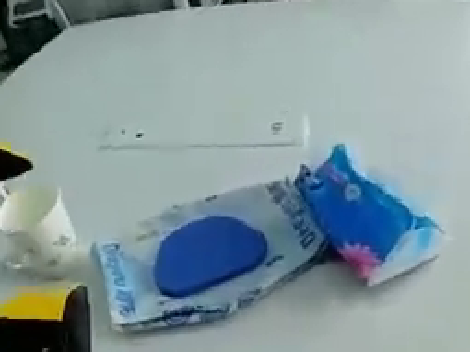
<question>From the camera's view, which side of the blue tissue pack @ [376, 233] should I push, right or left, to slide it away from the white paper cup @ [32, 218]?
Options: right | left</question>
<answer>left</answer>
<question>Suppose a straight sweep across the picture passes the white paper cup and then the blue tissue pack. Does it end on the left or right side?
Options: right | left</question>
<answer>right</answer>
